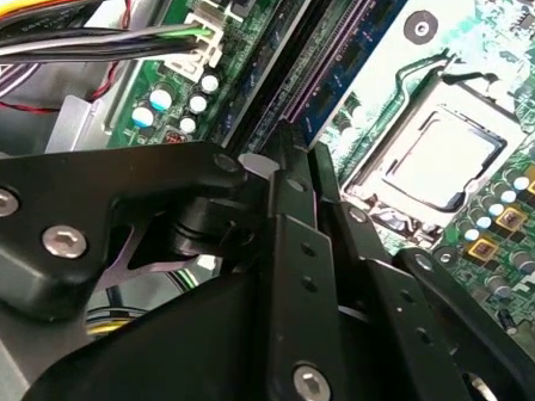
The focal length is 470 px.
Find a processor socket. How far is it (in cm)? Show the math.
Location: (454, 137)
Endpoints: (398, 211), (483, 97)
Span in pixels = sqrt((483 - 398)**2 + (211 - 97)**2) = 142 px
Real span ~ 5.5 cm
Depth = focal length * real span / span in pixels = 470 * 5.5 / 142 = 18.2 cm
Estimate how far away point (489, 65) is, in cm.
17.2
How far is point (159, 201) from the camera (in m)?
0.10
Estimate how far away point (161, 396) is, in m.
0.06
